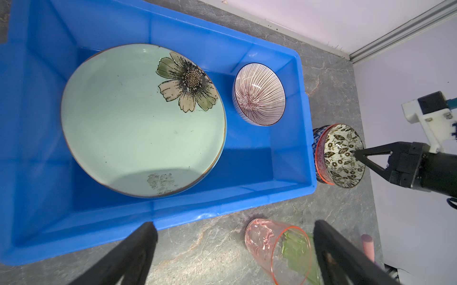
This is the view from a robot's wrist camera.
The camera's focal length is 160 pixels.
- I'm aiming for the glossy glazed plate at (143,112): left or right from here?
= left
- After a 4 cm push forward along its pointing axis, is the end effector still shy of the smooth blue plastic bin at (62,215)?
= yes
- How much lateral travel brings the tool tip in line with the smooth blue plastic bin? Measure in cm. A rough figure will do. Count left as positive.
= +19
- 7.7 cm forward along the gripper axis — would that still leave it short of the glossy glazed plate at (143,112)?
= yes
